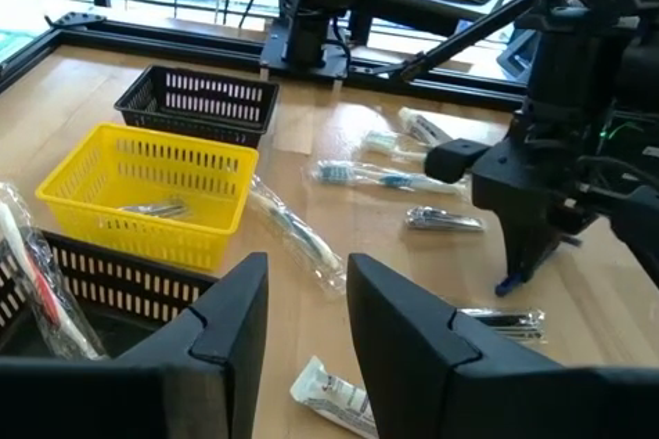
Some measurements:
**If the yellow basket seen at x=132, y=166 were slid straight up to the top edge of the photo, would it still be in the right half?**
no

**In top-left-origin pixel coordinates, would checking whether the y of the toothbrush seen at x=58, y=316 exceeds the y of the small white toothpaste tube seen at x=323, y=391 return true?**
no

**With the camera turning leftward, would whatever is at the centre of the current view leave the shot earlier or later than the toothbrush seen at x=58, y=316?**
earlier

**Would a person facing the camera need to reach to their right to get the black basket seen at x=215, y=107?**
yes

**If someone pokes the left side of the toothbrush seen at x=58, y=316 from the camera's perspective, does it slide closer or farther with respect to the small white toothpaste tube seen at x=323, y=391?**
closer

